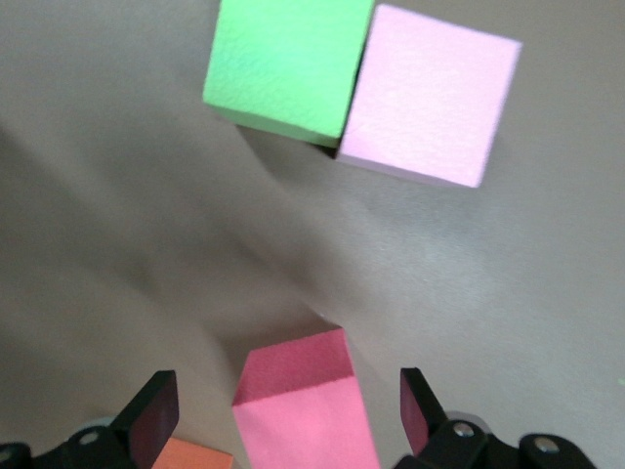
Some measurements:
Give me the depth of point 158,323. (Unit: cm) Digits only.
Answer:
22.7
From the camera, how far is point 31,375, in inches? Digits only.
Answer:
9.1
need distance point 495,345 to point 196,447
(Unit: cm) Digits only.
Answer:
19.8
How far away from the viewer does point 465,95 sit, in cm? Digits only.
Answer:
15.2
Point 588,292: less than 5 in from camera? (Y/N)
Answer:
N.
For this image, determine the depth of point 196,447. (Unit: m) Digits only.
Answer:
0.238
